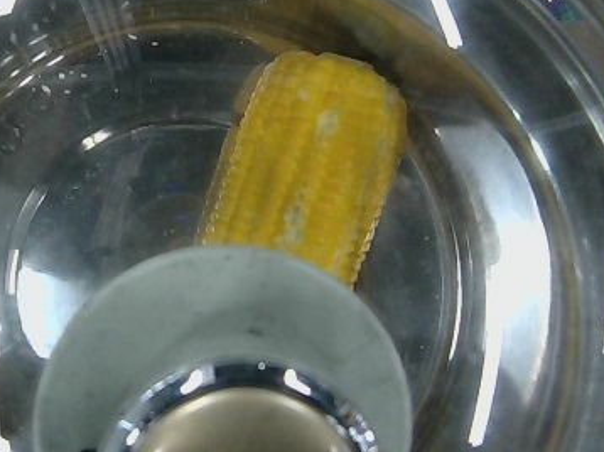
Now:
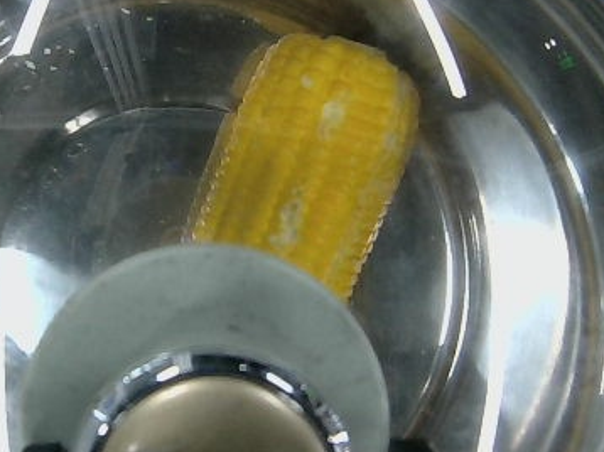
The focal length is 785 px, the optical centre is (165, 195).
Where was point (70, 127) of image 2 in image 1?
[84, 145]
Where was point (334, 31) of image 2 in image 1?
[327, 49]
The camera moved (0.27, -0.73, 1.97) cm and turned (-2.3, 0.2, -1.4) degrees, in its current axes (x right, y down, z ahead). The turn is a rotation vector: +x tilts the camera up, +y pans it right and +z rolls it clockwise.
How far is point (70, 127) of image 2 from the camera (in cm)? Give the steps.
Match in image 1: (84, 145)
Lens distortion: small
With the camera's turn undone = (84, 145) rotated by (2.3, -0.2, 1.4) degrees = (83, 111)
Parallax in y = 111 - 127 = -16 px
Pixels from centre = 111 - 195 = -84 px
Depth = (focal length * move down - pixels from centre * move ahead) / parallax = (785 * (-0.73) - (-84) * 1.97) / (-16) = (-573.05 - (-165.48)) / (-16) = -407.57 / (-16) = 25.5 cm
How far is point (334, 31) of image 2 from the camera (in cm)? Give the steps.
Match in image 1: (327, 49)
Lens distortion: small
With the camera's turn undone = (327, 49) rotated by (2.3, -0.2, 1.4) degrees = (329, 20)
Parallax in y = 20 - 31 = -11 px
Pixels from centre = 20 - 195 = -175 px
Depth = (focal length * move down - pixels from centre * move ahead) / parallax = (785 * (-0.73) - (-175) * 1.97) / (-11) = (-573.05 - (-344.75)) / (-11) = -228.3 / (-11) = 20.8 cm
